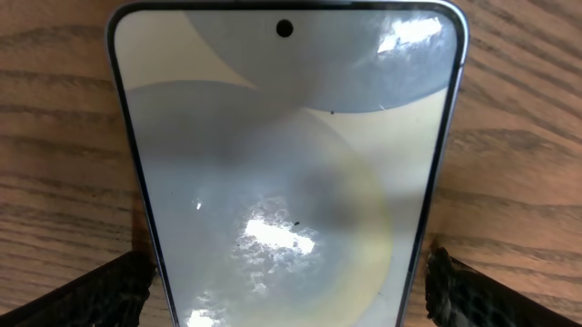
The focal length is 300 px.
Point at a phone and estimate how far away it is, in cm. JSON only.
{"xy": [287, 98], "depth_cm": 7.0}
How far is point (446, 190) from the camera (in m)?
0.084
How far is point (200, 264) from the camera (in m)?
0.090
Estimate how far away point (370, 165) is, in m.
0.078
